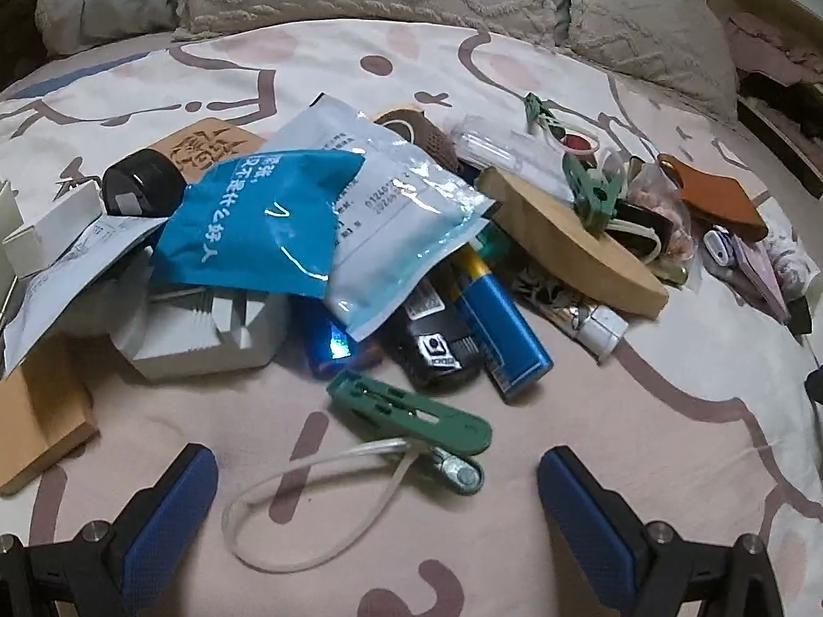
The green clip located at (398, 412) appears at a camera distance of 102 mm.
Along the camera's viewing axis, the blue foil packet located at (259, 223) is 107 mm out.
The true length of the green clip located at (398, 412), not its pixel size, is 47 mm.
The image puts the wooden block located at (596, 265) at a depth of 114 mm.
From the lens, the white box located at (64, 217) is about 114 mm away.
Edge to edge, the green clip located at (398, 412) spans 12 mm.
